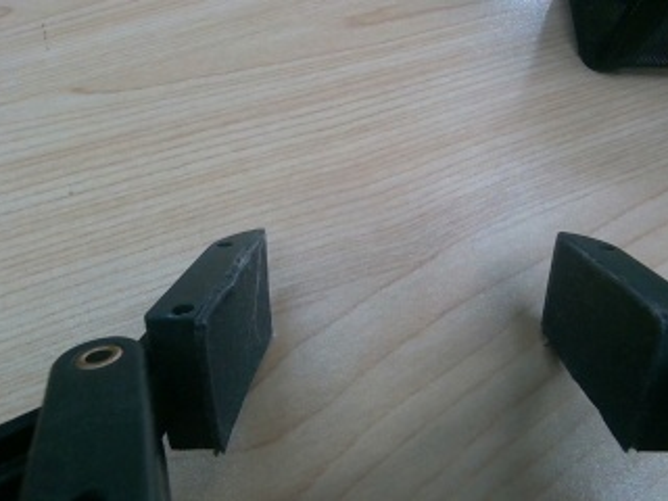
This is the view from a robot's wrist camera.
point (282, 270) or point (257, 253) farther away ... Point (282, 270)
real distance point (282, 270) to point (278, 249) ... 0.6cm
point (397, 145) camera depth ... 12.9cm
